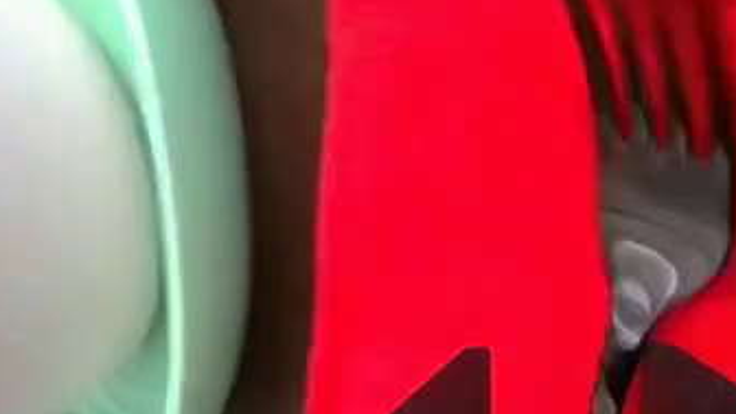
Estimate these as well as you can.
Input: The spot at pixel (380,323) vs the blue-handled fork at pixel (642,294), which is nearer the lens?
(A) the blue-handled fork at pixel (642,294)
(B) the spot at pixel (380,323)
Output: A
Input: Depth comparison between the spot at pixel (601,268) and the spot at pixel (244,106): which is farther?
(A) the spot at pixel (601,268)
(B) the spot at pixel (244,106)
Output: B
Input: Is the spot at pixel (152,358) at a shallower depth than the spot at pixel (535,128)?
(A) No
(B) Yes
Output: A
